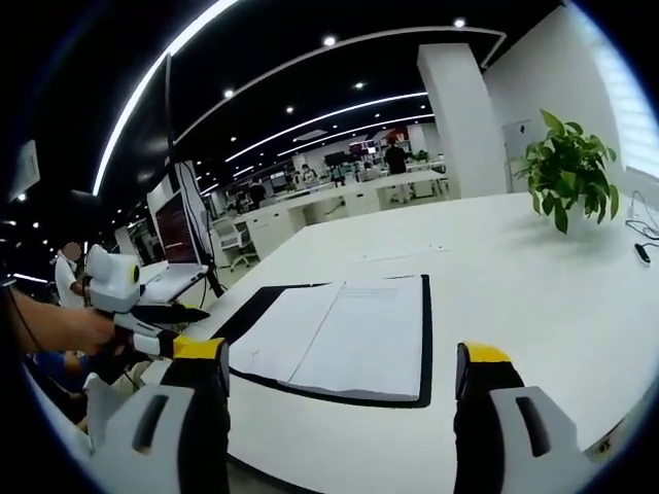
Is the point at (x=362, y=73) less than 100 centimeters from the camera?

no

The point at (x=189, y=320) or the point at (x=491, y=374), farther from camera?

the point at (x=189, y=320)

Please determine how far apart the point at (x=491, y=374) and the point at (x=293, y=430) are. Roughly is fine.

around 24 centimeters

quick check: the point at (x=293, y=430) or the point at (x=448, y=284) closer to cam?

the point at (x=293, y=430)

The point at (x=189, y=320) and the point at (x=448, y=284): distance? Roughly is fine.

around 47 centimeters

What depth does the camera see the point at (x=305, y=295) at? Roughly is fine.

around 53 centimeters

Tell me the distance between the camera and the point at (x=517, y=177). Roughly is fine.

around 235 centimeters

